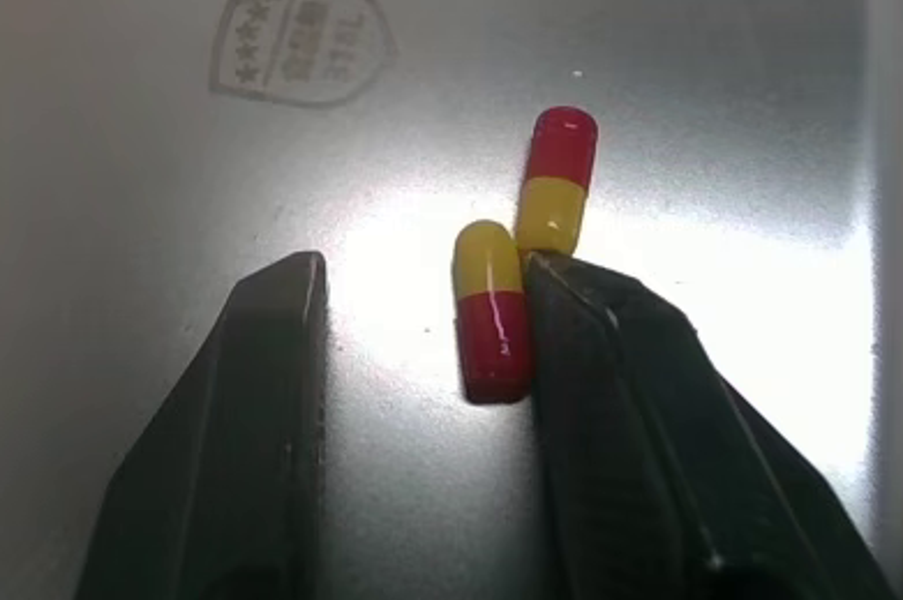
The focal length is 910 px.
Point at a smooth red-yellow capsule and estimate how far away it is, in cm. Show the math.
Pixel: (493, 321)
Opposite edges: (485, 221), (499, 401)
Apparent size = sqrt((499 - 485)^2 + (401 - 221)^2) = 181 px
Actual size ≈ 2.1 cm
Distance from the camera = focal length * actual size / apparent size = 910 * 2.1 / 181 = 10.6 cm
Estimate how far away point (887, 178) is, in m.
0.107
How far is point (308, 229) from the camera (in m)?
0.111
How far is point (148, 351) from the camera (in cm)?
10.7
